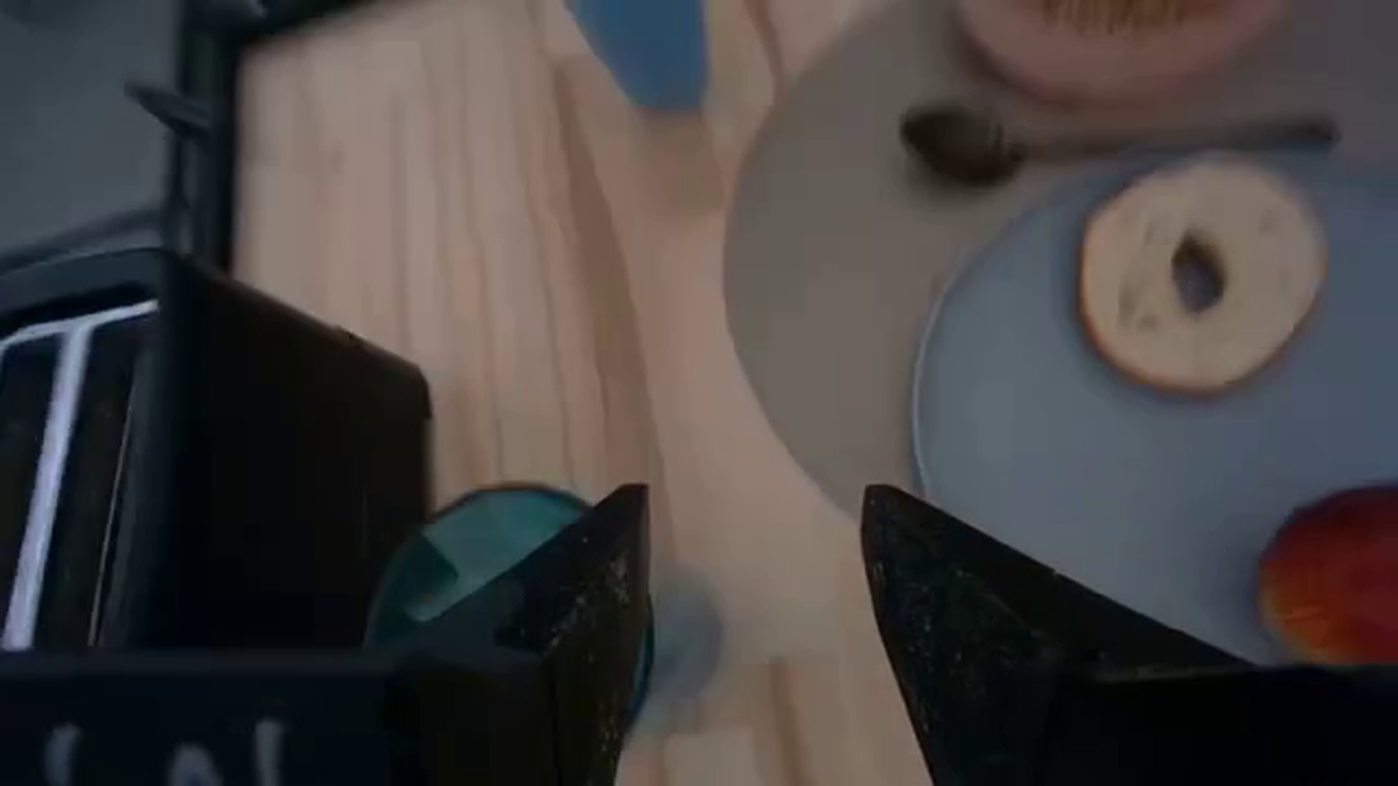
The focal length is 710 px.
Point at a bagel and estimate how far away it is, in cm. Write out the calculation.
Position in the image: (1211, 215)
Edges: (1097, 348), (1303, 197)
Size in the image = √((1303 - 1097)² + (348 - 197)²) = 255 px
Real size ≈ 11.2 cm
Distance = focal length · real size / size in the image = 710 · 11.2 / 255 = 31.2 cm
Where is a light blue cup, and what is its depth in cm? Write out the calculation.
Position in the image: (647, 40)
Edges: (597, 55), (706, 55)
Size in the image = 706 - 597 = 109 px
Real size ≈ 5.9 cm
Distance = focal length · real size / size in the image = 710 · 5.9 / 109 = 38.4 cm
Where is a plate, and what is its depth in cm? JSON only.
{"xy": [1132, 481], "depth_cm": 31.1}
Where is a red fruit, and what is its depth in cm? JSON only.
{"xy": [1333, 553], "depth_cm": 22.9}
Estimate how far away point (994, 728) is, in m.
0.069
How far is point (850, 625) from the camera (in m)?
0.325
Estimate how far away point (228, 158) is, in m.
0.510
